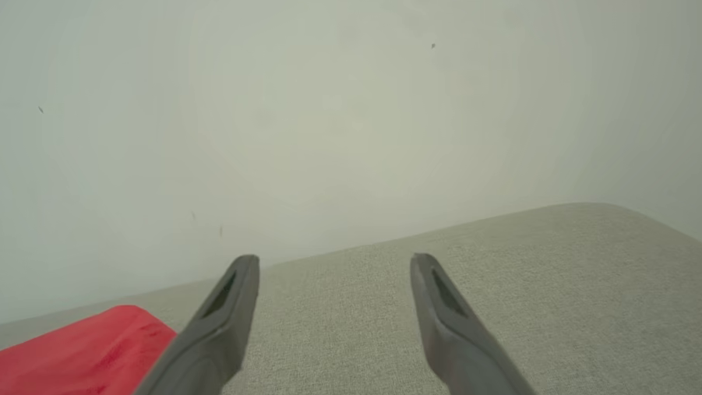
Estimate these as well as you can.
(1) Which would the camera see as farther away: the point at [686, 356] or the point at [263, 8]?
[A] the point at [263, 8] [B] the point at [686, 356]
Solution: [A]
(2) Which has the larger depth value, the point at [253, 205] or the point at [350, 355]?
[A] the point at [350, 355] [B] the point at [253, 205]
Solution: [B]
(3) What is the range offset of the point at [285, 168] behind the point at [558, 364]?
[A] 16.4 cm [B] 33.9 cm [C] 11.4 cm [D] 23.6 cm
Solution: [B]
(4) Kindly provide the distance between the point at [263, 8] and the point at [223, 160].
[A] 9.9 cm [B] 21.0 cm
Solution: [B]
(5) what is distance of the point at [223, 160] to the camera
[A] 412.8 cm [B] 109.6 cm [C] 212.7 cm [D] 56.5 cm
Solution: [D]
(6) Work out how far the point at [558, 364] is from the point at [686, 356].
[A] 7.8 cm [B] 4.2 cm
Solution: [A]
